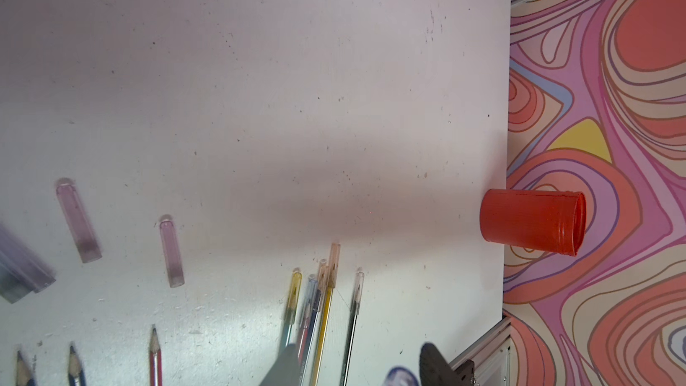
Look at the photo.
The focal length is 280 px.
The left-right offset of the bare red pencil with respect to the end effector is 0.15 m left.
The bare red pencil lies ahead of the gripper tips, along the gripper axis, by 0.08 m.
